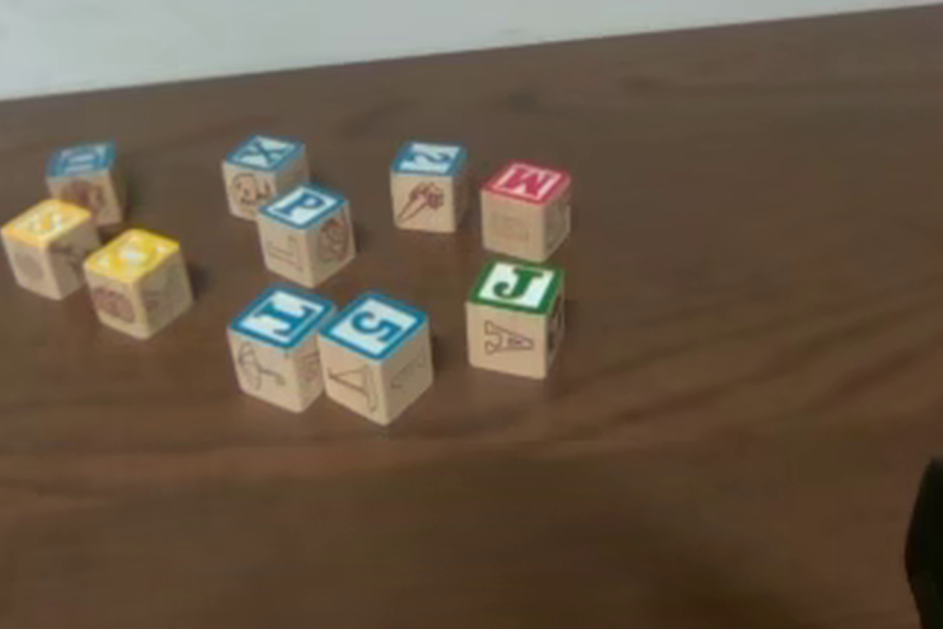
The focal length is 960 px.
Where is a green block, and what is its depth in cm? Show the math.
Position in the image: (515, 286)
Edges: (477, 279), (558, 293)
Apparent span = sqrt((558 - 477)**2 + (293 - 279)**2) = 82 px
Actual span ~ 3.1 cm
Depth = focal length * actual span / apparent span = 960 * 3.1 / 82 = 36.3 cm
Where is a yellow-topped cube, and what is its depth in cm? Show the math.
Position in the image: (136, 277)
Edges: (124, 236), (155, 330)
Apparent span = sqrt((155 - 124)**2 + (330 - 236)**2) = 99 px
Actual span ~ 4.2 cm
Depth = focal length * actual span / apparent span = 960 * 4.2 / 99 = 40.7 cm
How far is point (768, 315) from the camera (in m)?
0.371
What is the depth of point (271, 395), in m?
0.350
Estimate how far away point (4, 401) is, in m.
0.366
